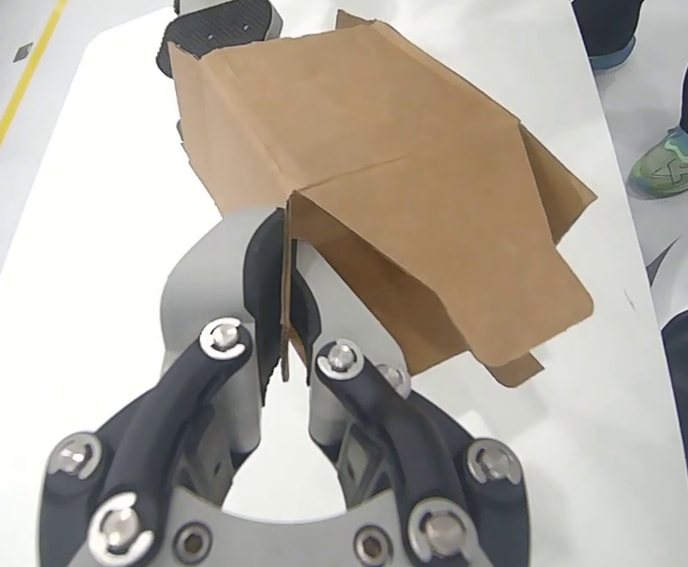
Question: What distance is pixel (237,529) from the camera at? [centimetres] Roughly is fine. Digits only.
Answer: 6

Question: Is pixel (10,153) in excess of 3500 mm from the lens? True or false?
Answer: False

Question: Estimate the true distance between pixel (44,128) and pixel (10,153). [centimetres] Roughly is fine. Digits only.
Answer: 20

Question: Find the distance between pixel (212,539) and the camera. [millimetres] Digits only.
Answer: 62

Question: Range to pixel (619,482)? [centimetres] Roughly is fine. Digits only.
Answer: 24

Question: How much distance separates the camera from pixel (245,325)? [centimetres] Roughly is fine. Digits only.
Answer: 9

